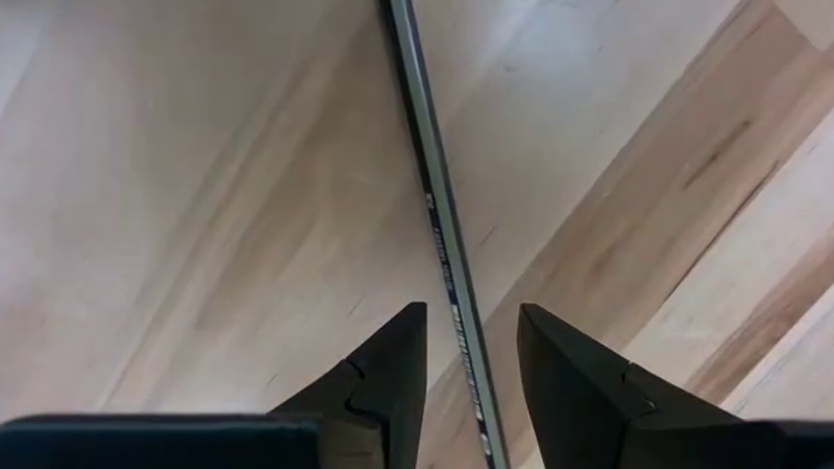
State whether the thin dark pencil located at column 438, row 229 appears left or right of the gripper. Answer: left
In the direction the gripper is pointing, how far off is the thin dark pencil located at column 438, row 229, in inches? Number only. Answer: 1.1
